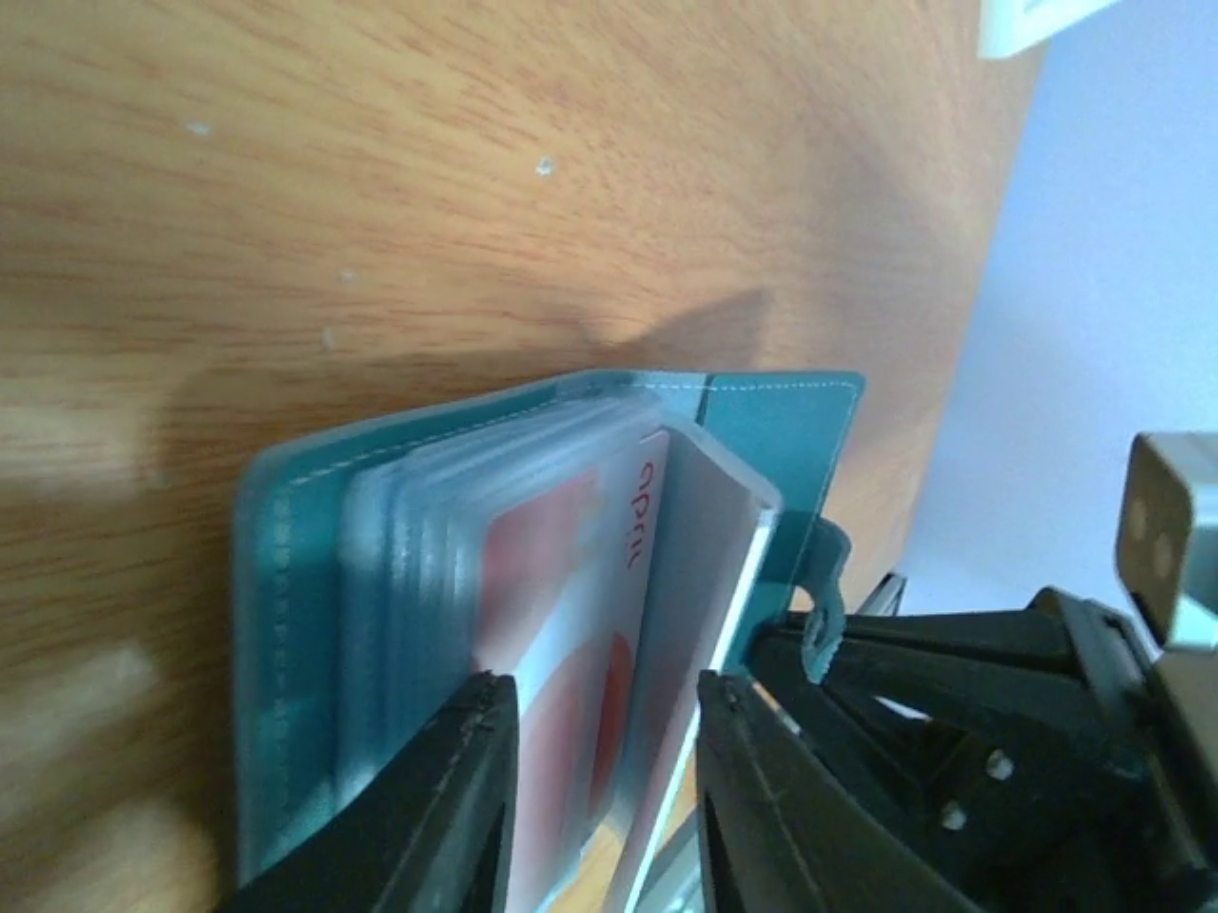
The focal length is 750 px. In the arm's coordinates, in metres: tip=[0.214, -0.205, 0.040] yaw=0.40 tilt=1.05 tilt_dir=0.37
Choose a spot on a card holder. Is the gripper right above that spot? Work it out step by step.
Card holder: pixel (785, 423)
Going straight down, the gripper lands at: (512, 670)
Offset right in the picture ≈ 0.093 m
Offset up in the picture ≈ 0.001 m
Picture right, in the arm's axes = (cos(yaw), sin(yaw)) = (cos(0.40), sin(0.40)) = (0.921, 0.389)
Picture up, in the arm's axes = (-sin(yaw), cos(yaw)) = (-0.389, 0.921)
Move = offset right · picture right + offset up · picture up = 0.093 · (0.921, 0.389) + 0.001 · (-0.389, 0.921) = (0.085, 0.037) m
New position = tip + move = (0.214, -0.205) + (0.085, 0.037) = (0.299, -0.168) m
Length of the move = √(0.085² + 0.037²) = 0.093 m
Lined up (within 0.02 m)? 0.093 ≥ 0.02, so no
